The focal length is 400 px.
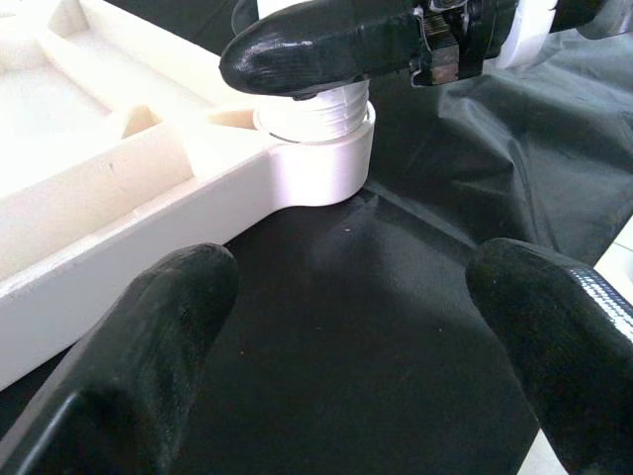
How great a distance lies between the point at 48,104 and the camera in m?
0.24

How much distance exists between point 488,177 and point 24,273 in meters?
0.19

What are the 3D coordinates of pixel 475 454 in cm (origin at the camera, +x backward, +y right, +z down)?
(-11.7, 4.5, 6.4)

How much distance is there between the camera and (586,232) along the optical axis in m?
0.17

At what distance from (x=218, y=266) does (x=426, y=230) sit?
11.5 cm

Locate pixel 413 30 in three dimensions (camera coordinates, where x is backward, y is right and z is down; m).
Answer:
(-0.122, 0.028, -0.060)

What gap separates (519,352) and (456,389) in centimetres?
5.9

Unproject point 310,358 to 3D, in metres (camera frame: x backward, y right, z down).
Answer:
(-0.139, -0.003, 0.043)

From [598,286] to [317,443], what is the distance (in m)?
0.09

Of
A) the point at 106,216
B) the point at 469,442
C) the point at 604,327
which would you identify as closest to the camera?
the point at 604,327

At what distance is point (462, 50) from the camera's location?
0.13 metres

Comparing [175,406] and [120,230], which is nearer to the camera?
[175,406]

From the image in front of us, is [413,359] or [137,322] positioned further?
[413,359]

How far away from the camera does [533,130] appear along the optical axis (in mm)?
222

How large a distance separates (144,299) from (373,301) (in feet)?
0.33

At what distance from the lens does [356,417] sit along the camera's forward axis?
126 mm

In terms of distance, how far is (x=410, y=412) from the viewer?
12.7 centimetres

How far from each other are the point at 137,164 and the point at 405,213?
0.381 feet

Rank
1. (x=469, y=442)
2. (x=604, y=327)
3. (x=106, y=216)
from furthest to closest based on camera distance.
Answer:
(x=106, y=216), (x=469, y=442), (x=604, y=327)

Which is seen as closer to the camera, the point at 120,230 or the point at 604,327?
the point at 604,327

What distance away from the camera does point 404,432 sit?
0.402 feet

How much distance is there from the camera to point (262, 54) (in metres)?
0.12

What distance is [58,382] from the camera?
55 mm
